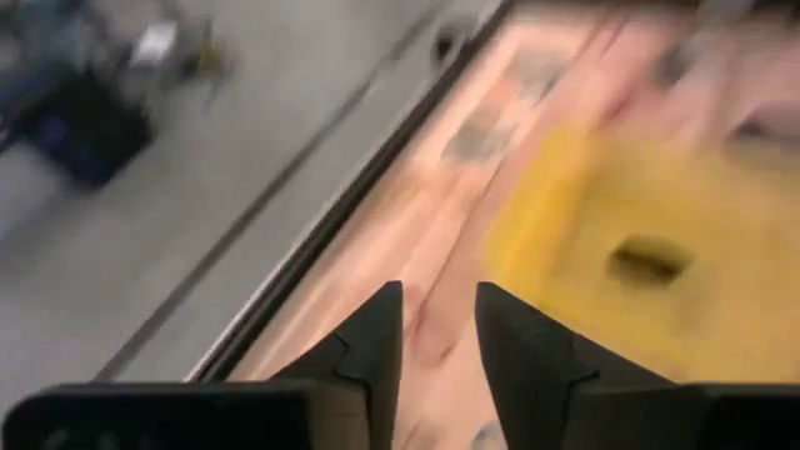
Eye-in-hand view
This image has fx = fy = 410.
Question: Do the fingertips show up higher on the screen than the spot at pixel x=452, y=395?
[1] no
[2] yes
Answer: [2] yes

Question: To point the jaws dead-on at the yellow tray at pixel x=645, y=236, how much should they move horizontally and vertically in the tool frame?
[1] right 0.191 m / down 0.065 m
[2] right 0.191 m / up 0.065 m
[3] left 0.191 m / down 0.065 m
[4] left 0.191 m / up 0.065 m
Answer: [1] right 0.191 m / down 0.065 m

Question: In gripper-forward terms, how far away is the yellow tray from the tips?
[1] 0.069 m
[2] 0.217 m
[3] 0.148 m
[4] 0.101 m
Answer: [2] 0.217 m

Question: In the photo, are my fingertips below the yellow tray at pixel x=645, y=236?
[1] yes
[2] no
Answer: [1] yes

